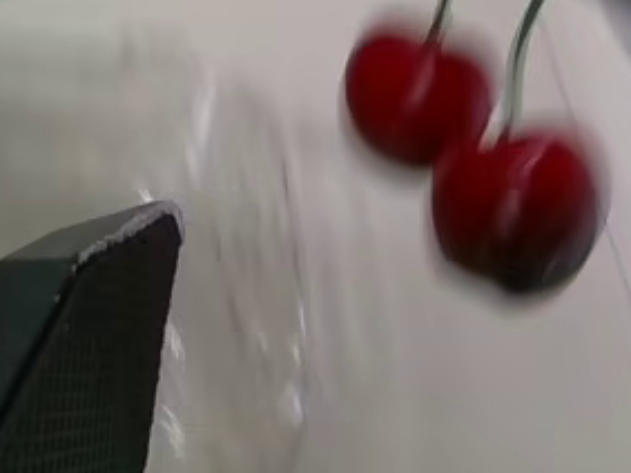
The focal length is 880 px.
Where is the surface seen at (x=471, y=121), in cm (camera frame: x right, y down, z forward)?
(2.7, -2.0, 14.8)

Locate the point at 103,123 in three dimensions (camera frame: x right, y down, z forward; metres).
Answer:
(-0.076, -0.041, 0.322)

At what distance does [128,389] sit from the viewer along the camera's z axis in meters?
0.085

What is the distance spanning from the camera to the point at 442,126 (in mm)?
148

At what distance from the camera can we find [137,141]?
0.322 metres

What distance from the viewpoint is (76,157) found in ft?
1.021

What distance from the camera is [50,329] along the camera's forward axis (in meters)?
0.069

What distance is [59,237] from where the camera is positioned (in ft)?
0.280

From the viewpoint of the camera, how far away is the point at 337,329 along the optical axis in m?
0.313

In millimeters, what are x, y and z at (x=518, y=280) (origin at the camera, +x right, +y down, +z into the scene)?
(32, 7, 136)

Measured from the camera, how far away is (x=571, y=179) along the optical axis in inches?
5.16

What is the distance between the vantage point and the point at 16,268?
3.02 inches
